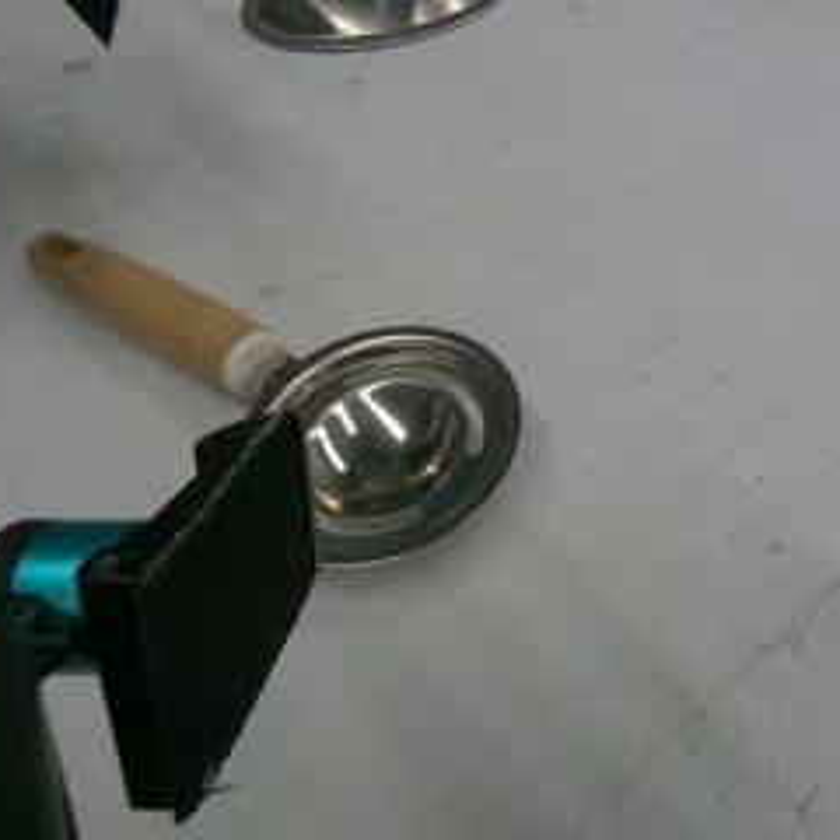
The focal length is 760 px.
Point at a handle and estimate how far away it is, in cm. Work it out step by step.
Pixel: (166, 316)
Edge pixels: (137, 340), (170, 278)
Size in pixels = sqrt((170 - 137)**2 + (340 - 278)**2) = 70 px
Actual size ~ 2.1 cm
Depth = focal length * actual size / size in pixels = 760 * 2.1 / 70 = 22.8 cm
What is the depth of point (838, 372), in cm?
20.3
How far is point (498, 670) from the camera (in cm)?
15.9
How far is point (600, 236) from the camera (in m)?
0.252
